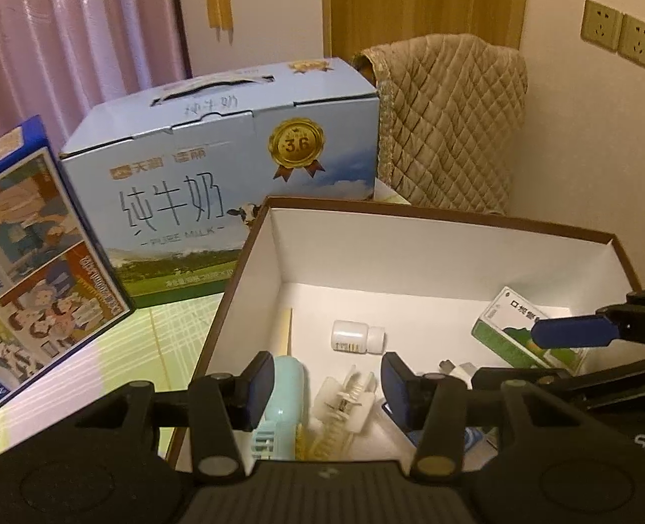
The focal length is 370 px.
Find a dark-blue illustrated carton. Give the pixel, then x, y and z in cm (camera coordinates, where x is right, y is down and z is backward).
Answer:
(13, 262), at (-27.1, -0.1, -24.3)

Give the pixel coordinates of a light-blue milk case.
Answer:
(238, 177)

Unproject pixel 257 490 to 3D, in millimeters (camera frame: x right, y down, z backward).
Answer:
(-11, 38, -53)

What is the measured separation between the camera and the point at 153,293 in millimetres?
373

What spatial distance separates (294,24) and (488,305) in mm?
463

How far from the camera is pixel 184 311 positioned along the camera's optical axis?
38.1cm

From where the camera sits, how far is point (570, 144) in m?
0.641

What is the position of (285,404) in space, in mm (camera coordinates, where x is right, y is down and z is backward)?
(-28, 107, -267)

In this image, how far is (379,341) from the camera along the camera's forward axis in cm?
33.7

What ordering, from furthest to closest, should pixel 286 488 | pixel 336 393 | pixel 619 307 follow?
pixel 336 393, pixel 619 307, pixel 286 488

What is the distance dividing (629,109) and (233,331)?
2.522 ft

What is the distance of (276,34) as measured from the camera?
525 millimetres

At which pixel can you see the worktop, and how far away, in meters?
(163, 322), 0.371 meters

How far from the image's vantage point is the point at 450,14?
488mm

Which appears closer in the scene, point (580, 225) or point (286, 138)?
point (286, 138)

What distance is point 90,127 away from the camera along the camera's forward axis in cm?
27.3

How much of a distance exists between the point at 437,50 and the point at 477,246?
34.0 cm

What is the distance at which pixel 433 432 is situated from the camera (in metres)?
0.071

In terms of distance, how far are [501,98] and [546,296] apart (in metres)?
0.422

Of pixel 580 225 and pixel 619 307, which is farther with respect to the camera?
pixel 580 225
